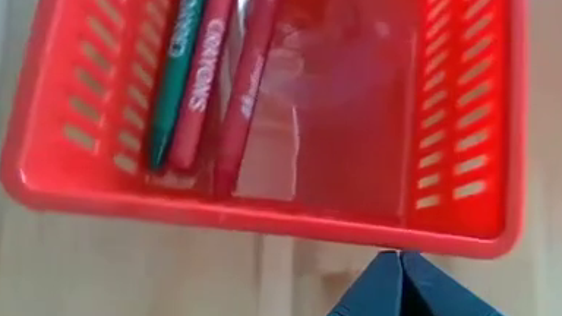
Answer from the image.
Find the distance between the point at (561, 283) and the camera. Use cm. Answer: 15.5 cm
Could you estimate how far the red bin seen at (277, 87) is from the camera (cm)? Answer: 16.6 cm
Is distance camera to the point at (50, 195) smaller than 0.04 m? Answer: no
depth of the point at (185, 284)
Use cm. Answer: 15.2 cm
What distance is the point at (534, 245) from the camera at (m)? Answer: 0.158 m
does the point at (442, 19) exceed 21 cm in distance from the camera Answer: no
